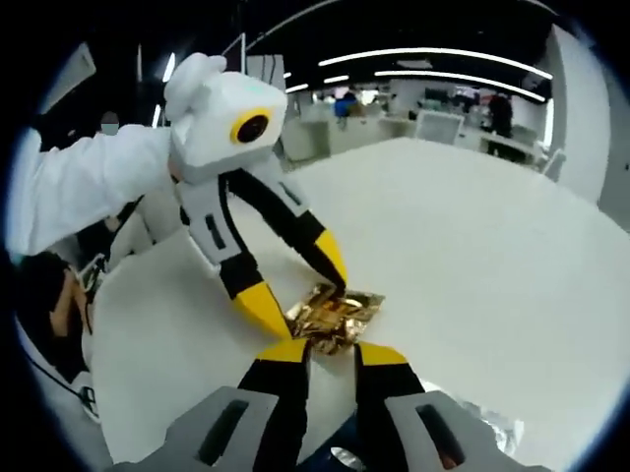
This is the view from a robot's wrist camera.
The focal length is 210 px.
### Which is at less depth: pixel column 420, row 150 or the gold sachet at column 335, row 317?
It looks like the gold sachet at column 335, row 317 is nearer.

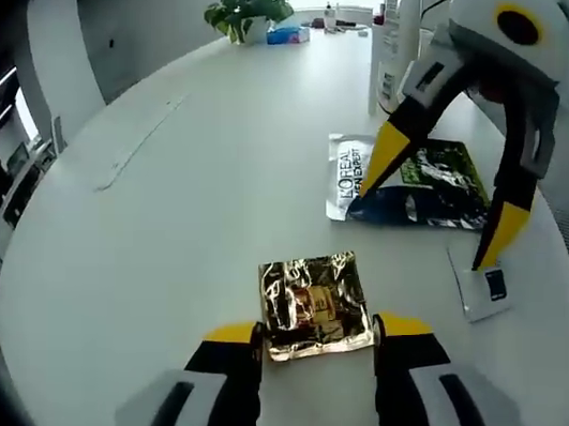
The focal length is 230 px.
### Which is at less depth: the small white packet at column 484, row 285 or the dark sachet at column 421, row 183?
It looks like the small white packet is nearer.

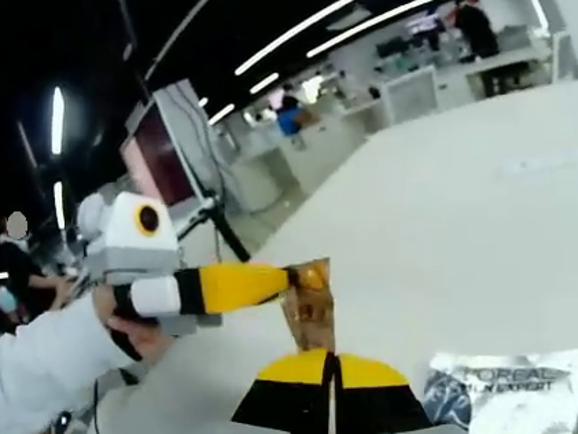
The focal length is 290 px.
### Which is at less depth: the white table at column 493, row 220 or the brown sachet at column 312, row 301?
It looks like the brown sachet is nearer.

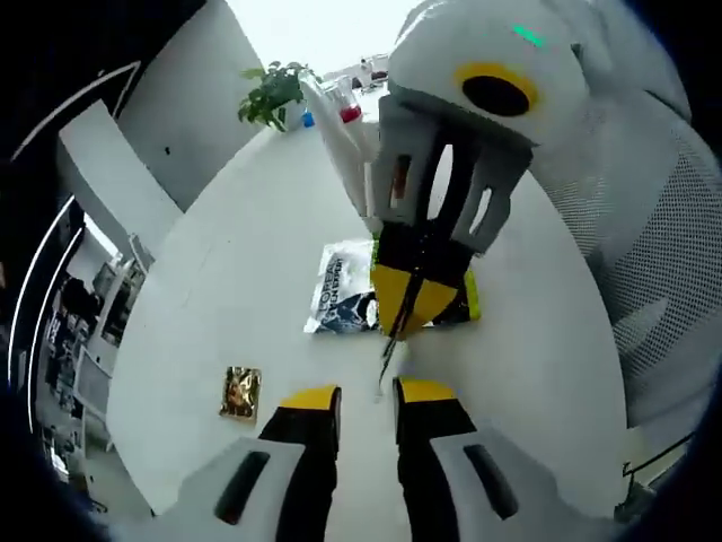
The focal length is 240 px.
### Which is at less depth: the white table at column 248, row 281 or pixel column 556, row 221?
It looks like pixel column 556, row 221 is nearer.

